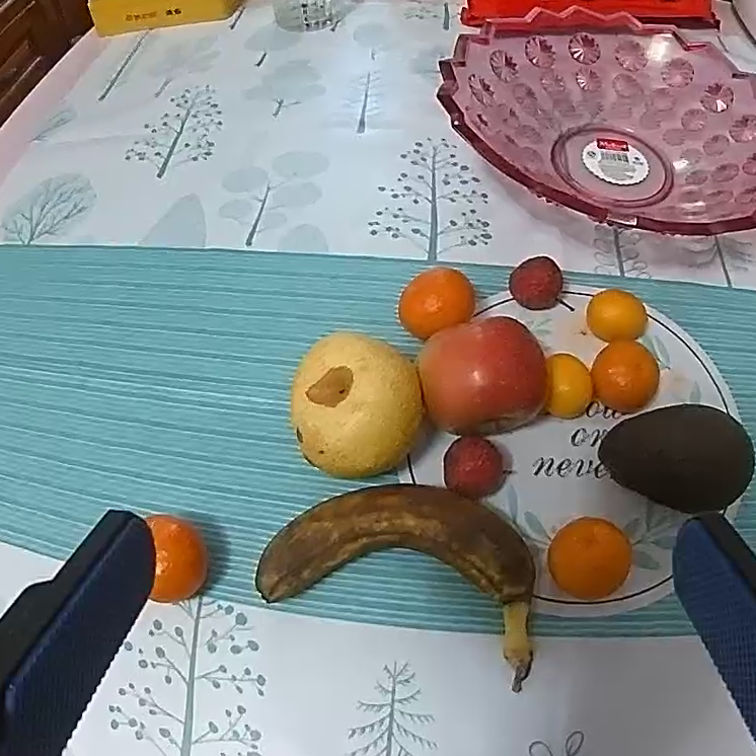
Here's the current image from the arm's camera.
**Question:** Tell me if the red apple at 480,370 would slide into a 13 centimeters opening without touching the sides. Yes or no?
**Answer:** yes

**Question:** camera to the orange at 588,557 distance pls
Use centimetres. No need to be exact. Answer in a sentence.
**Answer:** The camera depth at the orange at 588,557 is 27 centimeters.

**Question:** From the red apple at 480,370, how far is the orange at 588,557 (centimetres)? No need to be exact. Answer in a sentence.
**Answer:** The real-world distance between the red apple at 480,370 and the orange at 588,557 is approximately 10 centimeters.

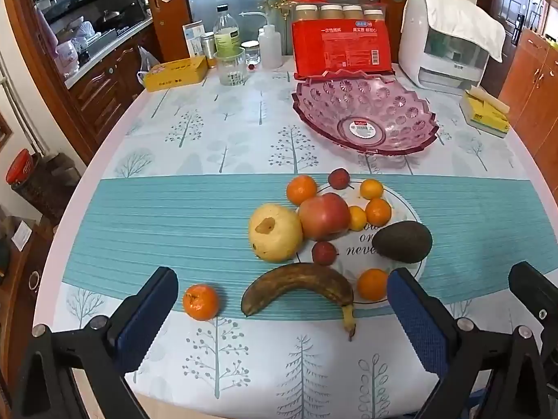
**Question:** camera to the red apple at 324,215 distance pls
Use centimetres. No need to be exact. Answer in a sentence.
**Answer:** The camera depth at the red apple at 324,215 is 30 centimeters.

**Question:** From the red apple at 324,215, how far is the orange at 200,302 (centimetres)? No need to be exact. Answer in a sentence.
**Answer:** The real-world distance between the red apple at 324,215 and the orange at 200,302 is approximately 18 centimeters.

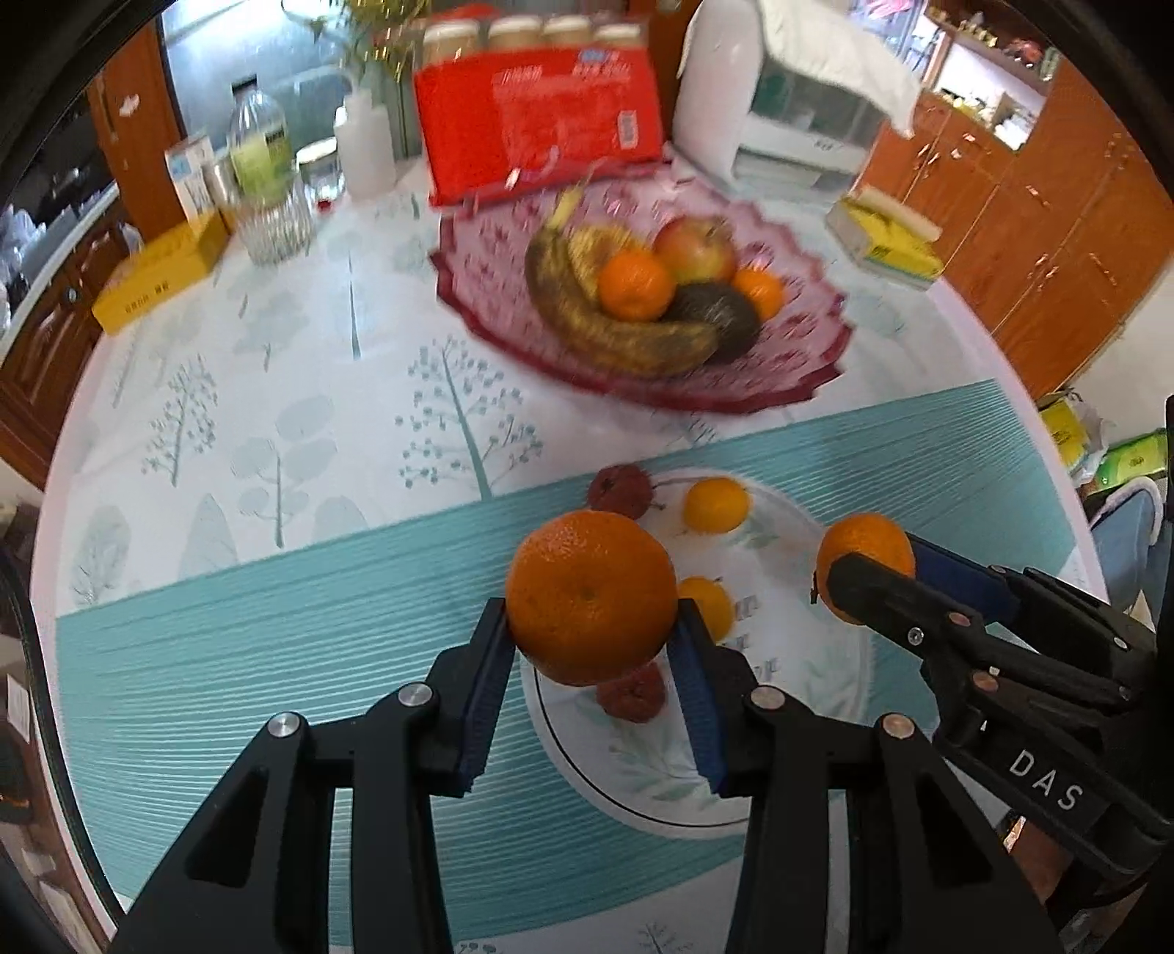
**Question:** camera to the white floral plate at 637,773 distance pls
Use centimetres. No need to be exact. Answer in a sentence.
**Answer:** The camera depth at the white floral plate at 637,773 is 19 centimeters.

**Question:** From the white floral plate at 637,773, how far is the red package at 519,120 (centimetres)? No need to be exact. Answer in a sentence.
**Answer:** The real-world distance between the white floral plate at 637,773 and the red package at 519,120 is approximately 52 centimeters.

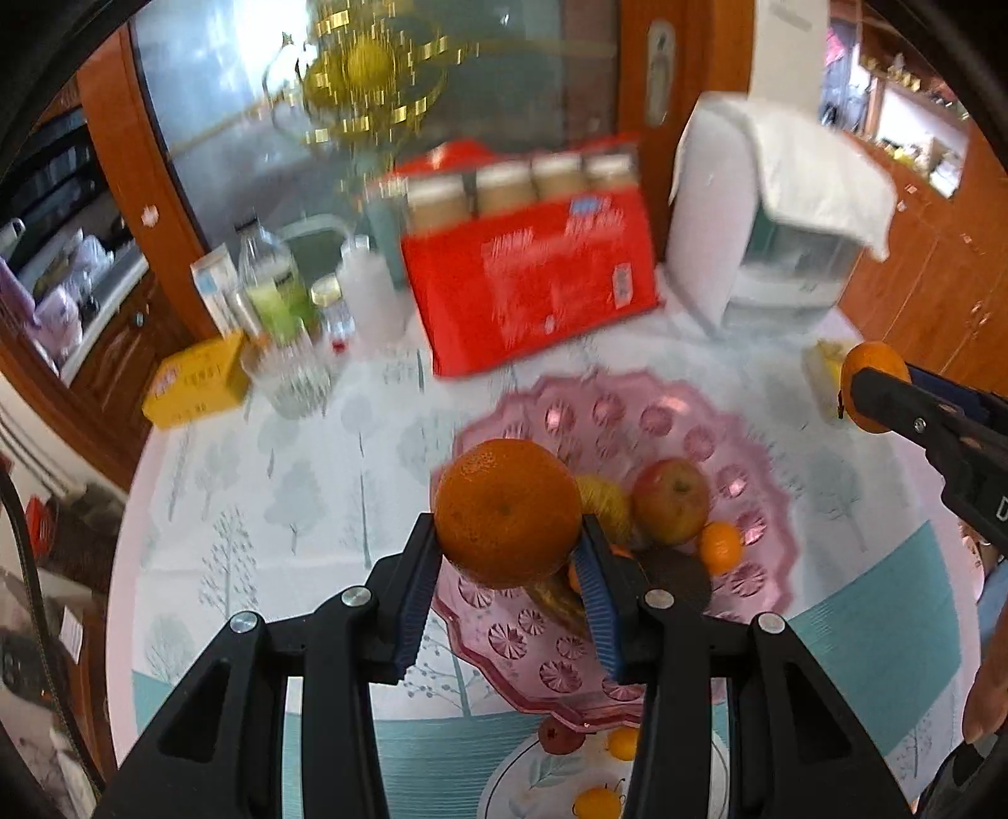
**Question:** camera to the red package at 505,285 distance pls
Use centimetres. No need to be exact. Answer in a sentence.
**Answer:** The camera depth at the red package at 505,285 is 35 centimeters.

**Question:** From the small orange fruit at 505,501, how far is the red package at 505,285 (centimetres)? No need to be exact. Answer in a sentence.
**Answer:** The real-world distance between the small orange fruit at 505,501 and the red package at 505,285 is approximately 29 centimeters.

